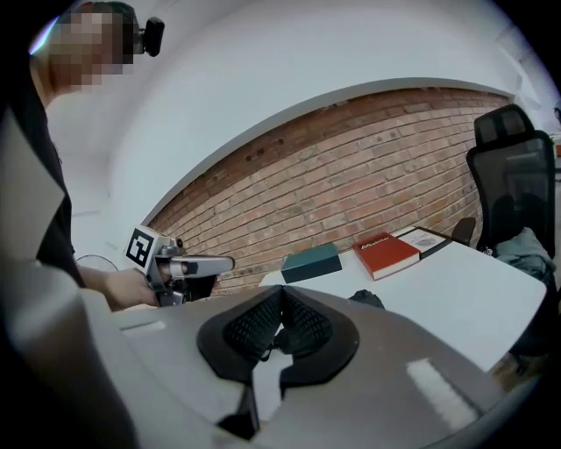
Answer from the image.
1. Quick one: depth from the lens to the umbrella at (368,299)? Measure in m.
0.212 m
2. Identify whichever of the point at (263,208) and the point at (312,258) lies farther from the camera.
the point at (263,208)
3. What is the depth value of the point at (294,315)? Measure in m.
0.087 m
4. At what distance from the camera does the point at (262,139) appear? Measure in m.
0.625 m
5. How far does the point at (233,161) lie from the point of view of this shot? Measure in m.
0.682 m
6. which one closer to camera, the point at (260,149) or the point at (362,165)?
the point at (362,165)
